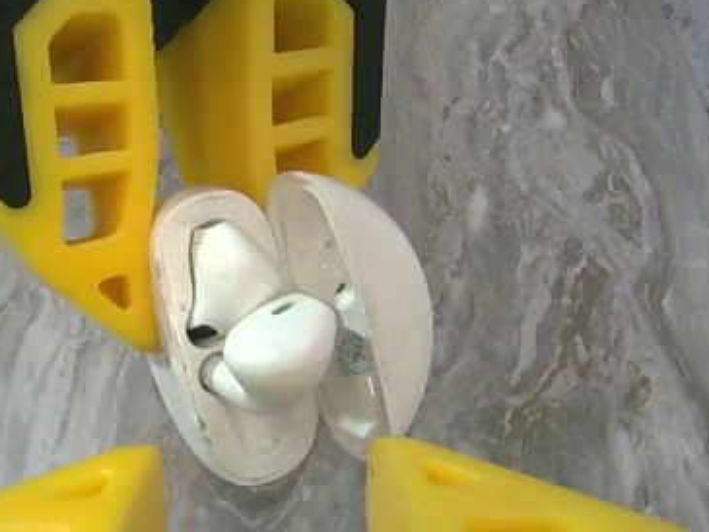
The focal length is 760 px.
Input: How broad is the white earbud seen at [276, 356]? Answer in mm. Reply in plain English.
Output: The white earbud seen at [276, 356] measures 15 millimetres across.
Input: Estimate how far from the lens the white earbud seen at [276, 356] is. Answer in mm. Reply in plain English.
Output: The camera is separated from the white earbud seen at [276, 356] by 104 millimetres.
